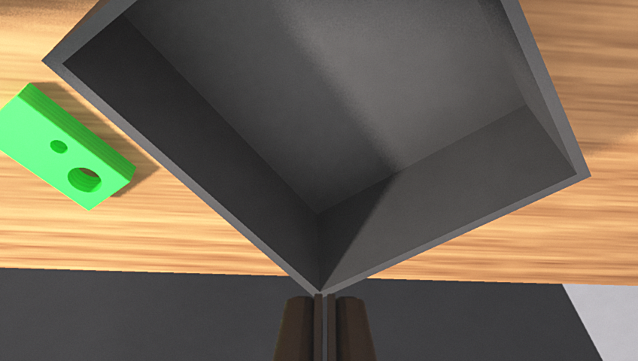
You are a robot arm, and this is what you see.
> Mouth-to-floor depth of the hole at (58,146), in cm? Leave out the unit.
0.8
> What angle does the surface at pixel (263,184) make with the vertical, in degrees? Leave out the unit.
0
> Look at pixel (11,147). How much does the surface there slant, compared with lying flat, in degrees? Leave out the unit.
0
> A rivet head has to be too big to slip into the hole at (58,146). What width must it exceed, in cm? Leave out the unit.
1.1
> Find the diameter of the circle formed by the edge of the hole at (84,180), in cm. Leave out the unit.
2.3
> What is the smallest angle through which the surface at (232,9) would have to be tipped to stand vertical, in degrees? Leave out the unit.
90
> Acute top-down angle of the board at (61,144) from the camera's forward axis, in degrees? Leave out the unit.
34
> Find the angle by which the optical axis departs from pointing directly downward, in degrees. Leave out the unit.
39
